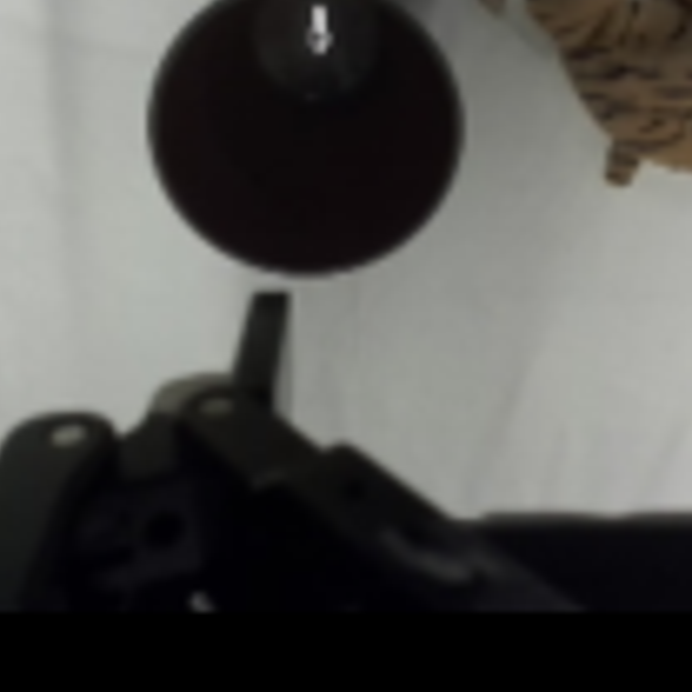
| the spot at pixel (322, 216) observed depth | 282 mm |
| camera depth of the striped tan tiger soft toy at (655, 36) | 298 mm |
| the spot at pixel (123, 262) distance to camera | 402 mm |
| distance from camera to the spot at pixel (562, 289) | 407 mm |
| the spot at pixel (23, 336) depth estimate | 426 mm |
